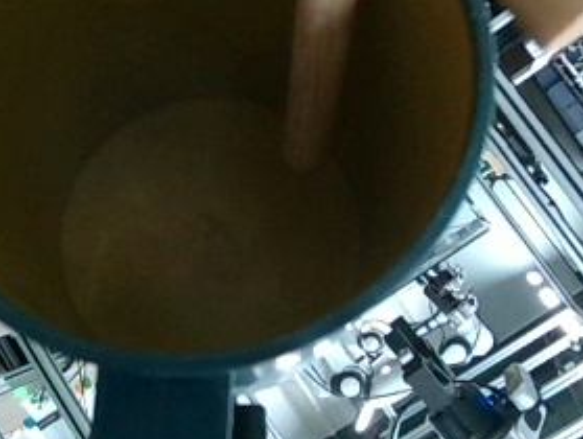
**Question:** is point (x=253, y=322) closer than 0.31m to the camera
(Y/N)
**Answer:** Y

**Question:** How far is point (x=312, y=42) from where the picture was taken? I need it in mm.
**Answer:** 133

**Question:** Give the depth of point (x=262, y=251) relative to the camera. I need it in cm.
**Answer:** 18.5

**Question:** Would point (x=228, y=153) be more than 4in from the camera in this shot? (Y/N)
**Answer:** Y

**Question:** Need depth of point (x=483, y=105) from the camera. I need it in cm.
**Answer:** 11.3

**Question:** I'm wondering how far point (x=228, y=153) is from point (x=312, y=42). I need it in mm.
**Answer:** 63

